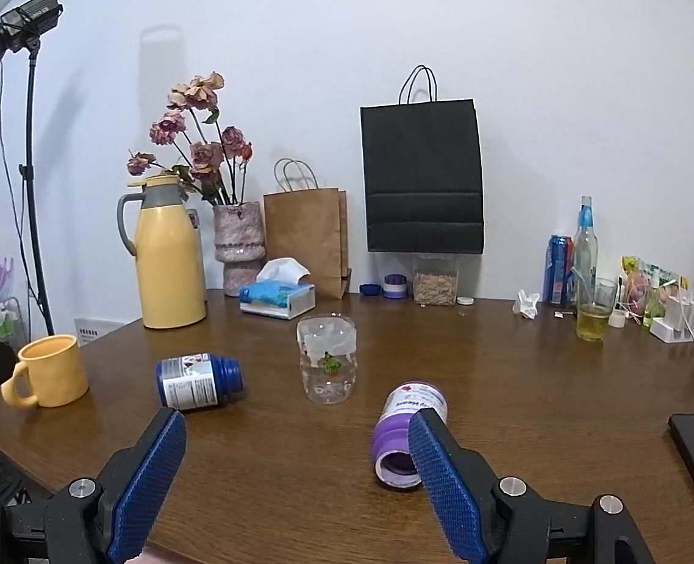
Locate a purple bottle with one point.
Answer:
[404,433]

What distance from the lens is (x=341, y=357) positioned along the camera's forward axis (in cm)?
41.1

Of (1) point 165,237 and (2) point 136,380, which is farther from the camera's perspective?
(1) point 165,237

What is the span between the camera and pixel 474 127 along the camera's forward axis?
69.5 centimetres

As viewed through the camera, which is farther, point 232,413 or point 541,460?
point 232,413

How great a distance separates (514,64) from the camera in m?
0.75

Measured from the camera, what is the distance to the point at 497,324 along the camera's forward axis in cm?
69.8

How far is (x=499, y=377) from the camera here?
1.586 ft

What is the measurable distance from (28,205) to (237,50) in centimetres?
75.7

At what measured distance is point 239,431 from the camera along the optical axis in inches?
14.43

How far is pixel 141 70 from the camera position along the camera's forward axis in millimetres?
971

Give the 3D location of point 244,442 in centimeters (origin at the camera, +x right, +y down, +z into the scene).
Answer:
(-10.2, 16.4, 34.7)

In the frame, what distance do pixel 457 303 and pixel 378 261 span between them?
227 millimetres

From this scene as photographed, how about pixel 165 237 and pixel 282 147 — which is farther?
pixel 282 147

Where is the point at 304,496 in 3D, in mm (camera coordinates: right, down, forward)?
(-31, 179, 275)

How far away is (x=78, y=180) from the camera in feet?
3.69

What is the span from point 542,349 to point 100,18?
175.3 cm

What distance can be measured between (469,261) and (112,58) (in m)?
1.36
